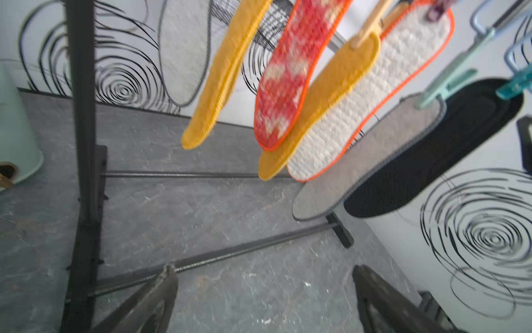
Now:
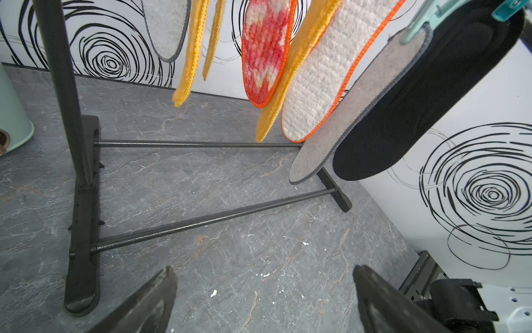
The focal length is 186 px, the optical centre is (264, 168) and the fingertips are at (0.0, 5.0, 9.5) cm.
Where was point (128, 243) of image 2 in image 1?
[126, 286]
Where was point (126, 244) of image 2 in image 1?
[124, 287]
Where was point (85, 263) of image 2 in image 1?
[81, 310]
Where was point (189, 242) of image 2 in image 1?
[189, 284]
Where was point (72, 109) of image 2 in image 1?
[88, 153]
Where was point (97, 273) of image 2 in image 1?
[92, 321]
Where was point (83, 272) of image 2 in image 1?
[78, 322]
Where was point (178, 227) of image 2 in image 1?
[179, 268]
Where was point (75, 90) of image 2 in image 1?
[94, 131]
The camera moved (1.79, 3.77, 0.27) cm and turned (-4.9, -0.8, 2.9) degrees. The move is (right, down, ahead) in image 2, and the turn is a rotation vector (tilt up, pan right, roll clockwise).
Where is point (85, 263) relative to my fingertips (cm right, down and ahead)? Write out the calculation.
Match in image 1: (81, 310)
Lens distortion: small
Without the rotation = (81, 310) rotated by (4.9, 0.8, -2.9) degrees = (103, 293)
Parallax in y = 293 - 263 = 30 px
Pixels from centre = 293 - 168 = 125 px
Depth = (focal length * move down - pixels from centre * move ahead) / parallax = (186 * 3.77 - 125 * 0.27) / 30 = (701.22 - 33.75) / 30 = 667.47 / 30 = 22.2 cm
Right of the camera ≈ -21.4 cm
Down from the camera ≈ 10.6 cm
From the fingertips = (right, down, depth) - fingertips = (-21.4, 10.6, 22.2) - (0.0, 5.0, 9.5) = (-21.4, 5.6, 12.7) cm
Between the fingers? no
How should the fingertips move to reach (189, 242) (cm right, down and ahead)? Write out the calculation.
Match in image 1: (189, 284)
Lens distortion: small, but non-square pixels can throw off triangulation
Depth by eye ≈ 31.8 cm
Right of the camera ≈ -12.9 cm
Down from the camera ≈ 11.9 cm
From the fingertips = (right, down, depth) - fingertips = (-12.9, 11.9, 31.8) - (0.0, 5.0, 9.5) = (-12.9, 6.9, 22.3) cm
Between the fingers? no
